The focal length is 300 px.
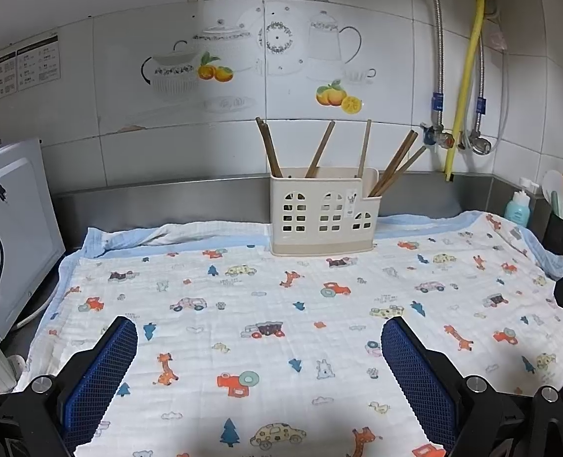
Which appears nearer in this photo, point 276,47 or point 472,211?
point 276,47

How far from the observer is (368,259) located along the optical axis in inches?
20.85

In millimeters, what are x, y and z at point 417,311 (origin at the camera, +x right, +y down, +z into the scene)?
(198, 119, 398)

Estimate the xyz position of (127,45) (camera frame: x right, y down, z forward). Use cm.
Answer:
(-27.8, -34.4, 43.8)

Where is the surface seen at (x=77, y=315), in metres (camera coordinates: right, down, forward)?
(-0.296, 0.128, 0.359)

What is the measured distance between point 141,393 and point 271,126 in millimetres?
500

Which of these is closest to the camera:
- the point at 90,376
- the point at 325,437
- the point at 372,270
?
the point at 90,376

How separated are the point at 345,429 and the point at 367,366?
0.293 ft

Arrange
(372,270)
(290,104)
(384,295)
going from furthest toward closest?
1. (290,104)
2. (372,270)
3. (384,295)

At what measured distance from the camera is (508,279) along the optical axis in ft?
1.49

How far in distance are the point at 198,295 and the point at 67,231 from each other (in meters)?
0.36

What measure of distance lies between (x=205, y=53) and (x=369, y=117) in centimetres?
35.6

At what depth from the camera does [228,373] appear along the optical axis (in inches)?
12.07

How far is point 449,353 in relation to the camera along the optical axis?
1.059 ft

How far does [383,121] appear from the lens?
0.61 meters

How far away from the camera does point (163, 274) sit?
47.2 centimetres

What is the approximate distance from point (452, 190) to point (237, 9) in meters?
0.65

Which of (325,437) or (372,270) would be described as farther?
(372,270)

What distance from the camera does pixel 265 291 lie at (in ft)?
1.46

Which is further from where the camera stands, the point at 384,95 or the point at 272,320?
the point at 384,95

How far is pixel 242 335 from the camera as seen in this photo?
36.0 cm

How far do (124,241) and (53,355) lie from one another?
0.30 metres

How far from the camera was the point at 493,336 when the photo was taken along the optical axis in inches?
13.32
